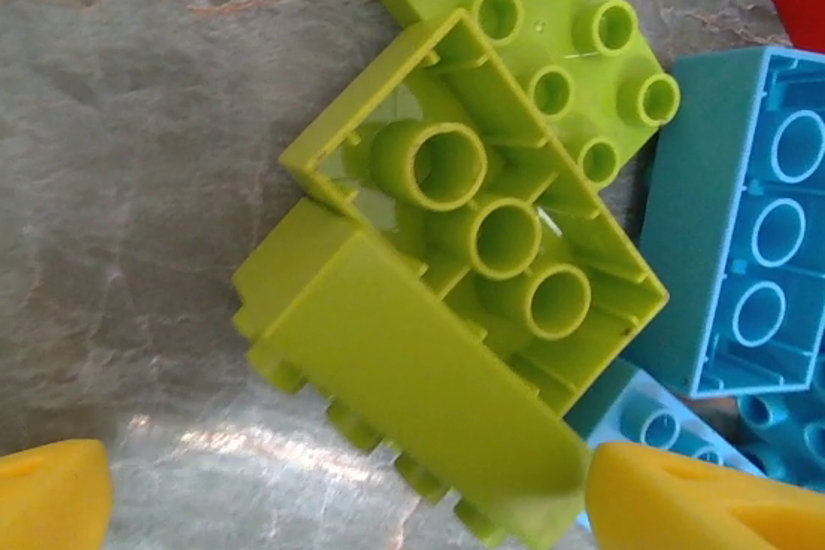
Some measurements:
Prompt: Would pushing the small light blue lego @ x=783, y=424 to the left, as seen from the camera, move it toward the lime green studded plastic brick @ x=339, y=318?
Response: yes

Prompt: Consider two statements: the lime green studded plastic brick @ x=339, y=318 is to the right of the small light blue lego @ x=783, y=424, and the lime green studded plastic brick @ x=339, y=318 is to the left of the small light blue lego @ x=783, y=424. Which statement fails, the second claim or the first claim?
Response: the first claim

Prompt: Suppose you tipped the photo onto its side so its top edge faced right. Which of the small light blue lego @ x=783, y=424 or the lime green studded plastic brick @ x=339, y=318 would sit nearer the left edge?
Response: the small light blue lego

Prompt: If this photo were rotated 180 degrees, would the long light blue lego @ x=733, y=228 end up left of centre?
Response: yes

